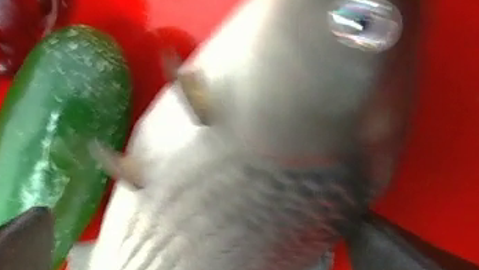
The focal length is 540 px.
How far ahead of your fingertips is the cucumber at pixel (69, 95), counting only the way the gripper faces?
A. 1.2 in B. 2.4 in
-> A
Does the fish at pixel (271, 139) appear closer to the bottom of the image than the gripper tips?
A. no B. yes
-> A
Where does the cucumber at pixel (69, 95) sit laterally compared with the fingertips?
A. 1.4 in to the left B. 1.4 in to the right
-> A
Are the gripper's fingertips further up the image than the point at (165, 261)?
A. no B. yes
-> B
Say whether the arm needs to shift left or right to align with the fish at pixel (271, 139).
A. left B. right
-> B
